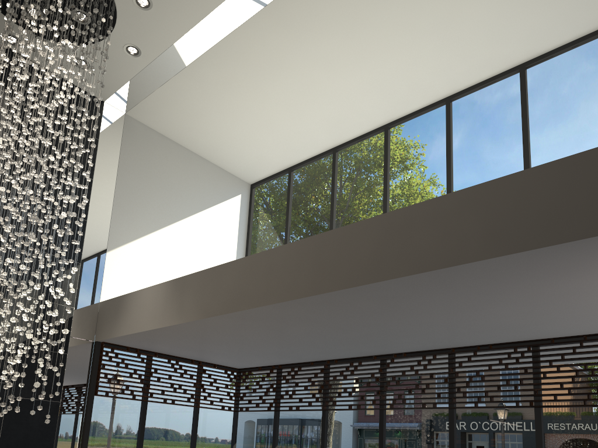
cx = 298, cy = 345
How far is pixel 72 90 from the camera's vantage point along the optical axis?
20.4ft

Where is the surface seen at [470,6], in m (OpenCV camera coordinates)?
(1.66, -3.29, 4.89)

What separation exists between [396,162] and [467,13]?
1.83 metres

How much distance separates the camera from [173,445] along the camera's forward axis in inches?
268

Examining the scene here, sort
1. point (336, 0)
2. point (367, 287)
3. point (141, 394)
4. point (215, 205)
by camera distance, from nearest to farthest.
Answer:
1. point (367, 287)
2. point (336, 0)
3. point (141, 394)
4. point (215, 205)

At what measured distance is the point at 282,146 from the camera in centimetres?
732

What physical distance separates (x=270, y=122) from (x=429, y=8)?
2504 millimetres

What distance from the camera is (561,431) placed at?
4643 mm

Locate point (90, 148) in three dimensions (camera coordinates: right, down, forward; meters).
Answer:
(-2.62, -2.47, 6.33)

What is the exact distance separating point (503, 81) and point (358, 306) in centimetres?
363

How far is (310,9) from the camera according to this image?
5.01m

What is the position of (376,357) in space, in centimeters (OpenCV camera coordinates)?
(95, 16, 611)

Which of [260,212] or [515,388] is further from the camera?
[260,212]

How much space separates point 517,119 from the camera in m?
5.50

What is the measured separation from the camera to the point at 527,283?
10.9ft

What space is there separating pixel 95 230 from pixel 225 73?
2.46m

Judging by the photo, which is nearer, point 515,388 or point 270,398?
point 515,388

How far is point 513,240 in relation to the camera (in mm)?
2882

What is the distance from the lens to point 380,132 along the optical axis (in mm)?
6776

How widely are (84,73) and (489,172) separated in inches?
193

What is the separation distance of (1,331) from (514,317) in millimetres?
4146

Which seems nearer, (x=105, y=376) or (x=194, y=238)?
(x=105, y=376)

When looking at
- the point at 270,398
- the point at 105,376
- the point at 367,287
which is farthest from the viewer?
the point at 270,398
